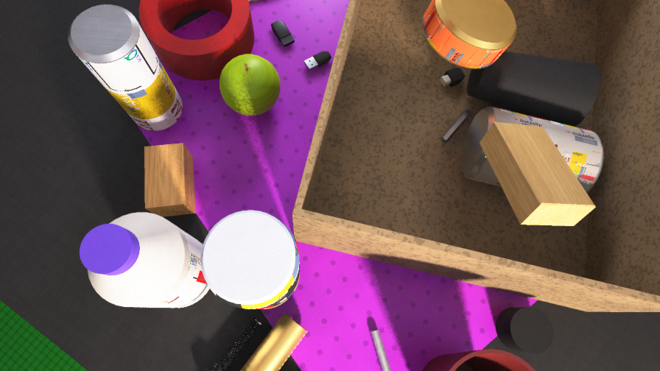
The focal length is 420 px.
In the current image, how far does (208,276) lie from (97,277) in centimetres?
7.5

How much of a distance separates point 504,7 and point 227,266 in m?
0.349

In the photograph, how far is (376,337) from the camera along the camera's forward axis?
389 mm

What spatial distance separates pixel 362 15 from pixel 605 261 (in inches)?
14.50

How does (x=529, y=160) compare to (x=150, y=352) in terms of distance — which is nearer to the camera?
(x=529, y=160)

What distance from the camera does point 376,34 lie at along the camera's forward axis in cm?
49.0

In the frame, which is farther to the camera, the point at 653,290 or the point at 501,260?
the point at 653,290

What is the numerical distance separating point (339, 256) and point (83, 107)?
313 millimetres

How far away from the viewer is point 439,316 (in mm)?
406

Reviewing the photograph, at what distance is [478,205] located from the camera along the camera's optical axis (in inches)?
17.25

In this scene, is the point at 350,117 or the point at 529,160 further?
the point at 350,117

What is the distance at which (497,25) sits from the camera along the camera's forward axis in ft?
1.270

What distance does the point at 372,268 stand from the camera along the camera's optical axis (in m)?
0.415

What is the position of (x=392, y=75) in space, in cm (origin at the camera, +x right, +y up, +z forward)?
(7.1, 12.5, 47.6)

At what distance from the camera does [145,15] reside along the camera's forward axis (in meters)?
0.425

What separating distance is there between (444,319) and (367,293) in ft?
0.259

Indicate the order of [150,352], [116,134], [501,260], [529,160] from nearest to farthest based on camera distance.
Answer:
[501,260] → [529,160] → [150,352] → [116,134]

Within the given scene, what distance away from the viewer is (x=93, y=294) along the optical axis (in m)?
0.391

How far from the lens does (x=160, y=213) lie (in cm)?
40.0

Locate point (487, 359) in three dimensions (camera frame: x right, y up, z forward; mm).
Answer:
(129, -143, 343)

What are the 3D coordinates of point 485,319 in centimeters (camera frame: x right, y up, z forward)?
(15.2, -13.1, 40.8)

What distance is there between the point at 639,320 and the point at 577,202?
210 millimetres

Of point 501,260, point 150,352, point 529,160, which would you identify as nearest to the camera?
point 501,260
